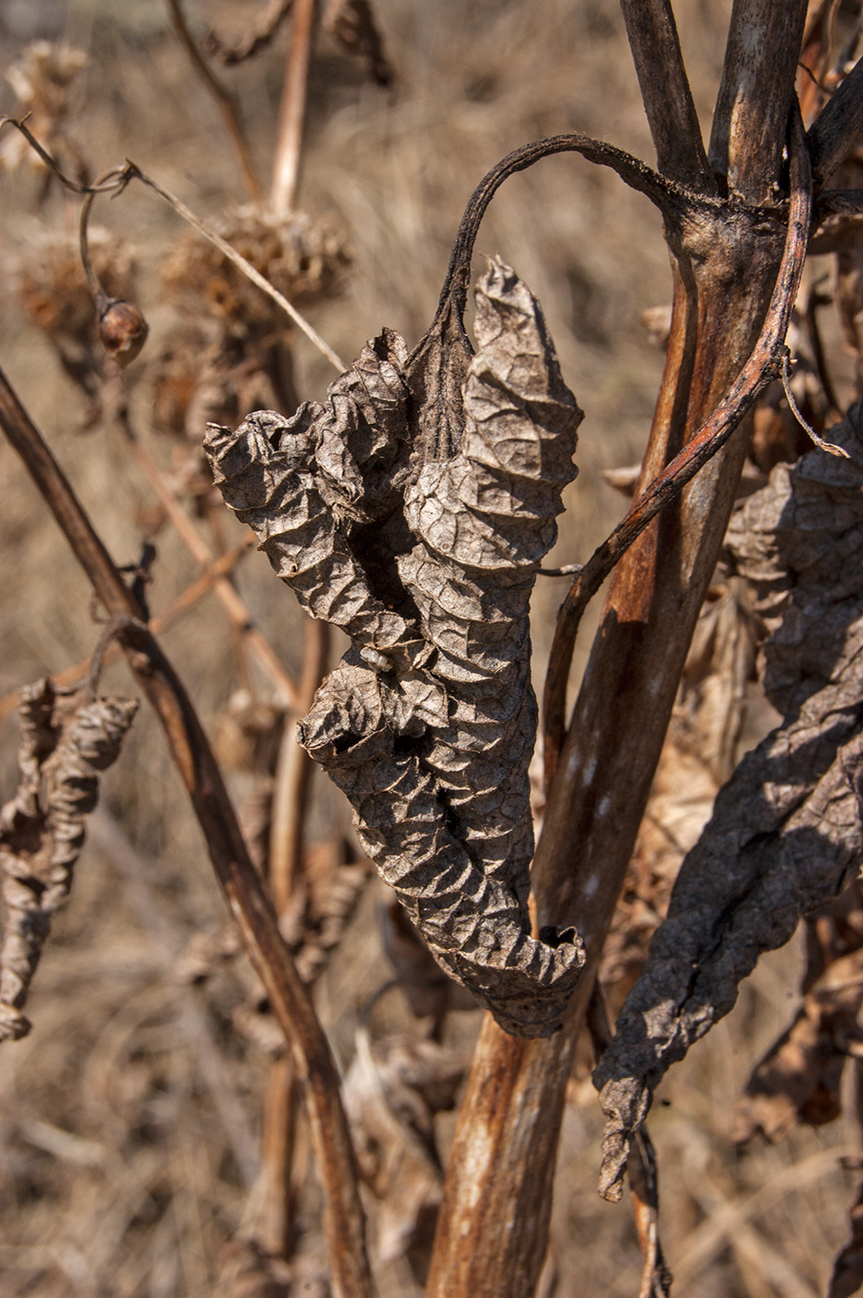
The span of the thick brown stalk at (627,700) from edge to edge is 0.013 meters.
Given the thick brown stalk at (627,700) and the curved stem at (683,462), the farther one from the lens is the thick brown stalk.
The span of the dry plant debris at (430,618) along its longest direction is 0.081 meters.
